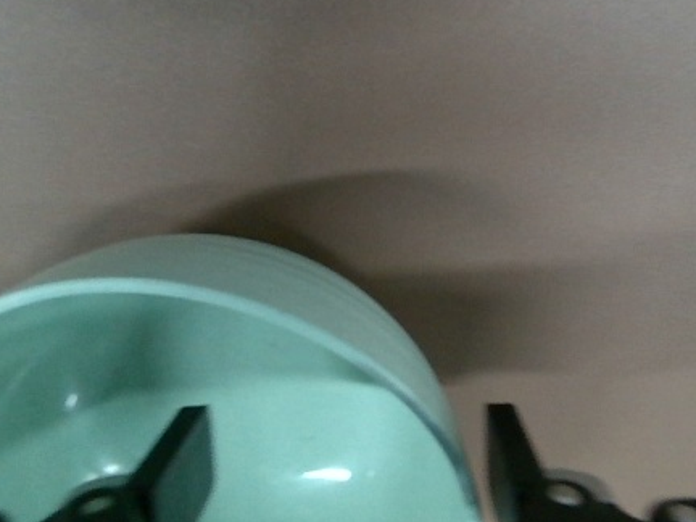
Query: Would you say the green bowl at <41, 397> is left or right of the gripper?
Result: Left.
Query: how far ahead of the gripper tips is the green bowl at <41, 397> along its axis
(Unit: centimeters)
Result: About 0.6 cm.
